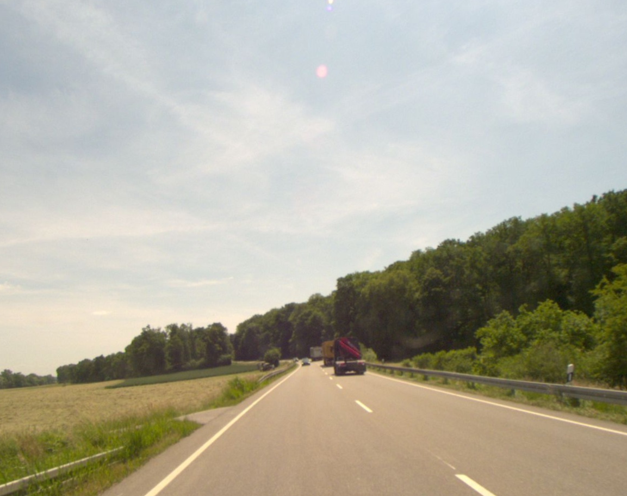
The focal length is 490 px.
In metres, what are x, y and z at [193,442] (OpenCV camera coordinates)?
(-2.59, 4.10, 9.83)

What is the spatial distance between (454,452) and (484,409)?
6.91m

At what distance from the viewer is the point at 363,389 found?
81.6 feet

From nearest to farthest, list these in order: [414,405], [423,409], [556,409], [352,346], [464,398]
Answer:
[556,409] → [423,409] → [414,405] → [464,398] → [352,346]

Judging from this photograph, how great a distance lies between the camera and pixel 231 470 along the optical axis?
23.5 feet

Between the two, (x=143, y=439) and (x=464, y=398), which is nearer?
(x=143, y=439)

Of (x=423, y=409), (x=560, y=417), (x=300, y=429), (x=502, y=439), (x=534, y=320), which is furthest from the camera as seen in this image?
(x=534, y=320)

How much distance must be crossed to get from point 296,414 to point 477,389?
9.45 m

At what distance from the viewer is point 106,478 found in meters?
6.23

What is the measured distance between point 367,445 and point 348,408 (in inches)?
275

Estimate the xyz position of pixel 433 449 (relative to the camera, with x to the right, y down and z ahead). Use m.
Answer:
(2.12, 3.54, 8.33)

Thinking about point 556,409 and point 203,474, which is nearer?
point 203,474

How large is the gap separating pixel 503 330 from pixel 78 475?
36289 millimetres

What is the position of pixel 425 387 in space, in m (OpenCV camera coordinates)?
(5.59, 6.97, 24.38)

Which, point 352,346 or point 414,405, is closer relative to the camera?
point 414,405

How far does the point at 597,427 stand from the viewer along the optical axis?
1045cm

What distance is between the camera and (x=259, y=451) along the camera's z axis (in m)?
8.69

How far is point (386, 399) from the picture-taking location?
60.3 ft

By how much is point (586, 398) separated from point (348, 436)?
6.53 m

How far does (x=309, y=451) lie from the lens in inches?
335

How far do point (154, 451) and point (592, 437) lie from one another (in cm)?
832

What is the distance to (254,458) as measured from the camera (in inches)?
315

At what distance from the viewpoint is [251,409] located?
16601mm
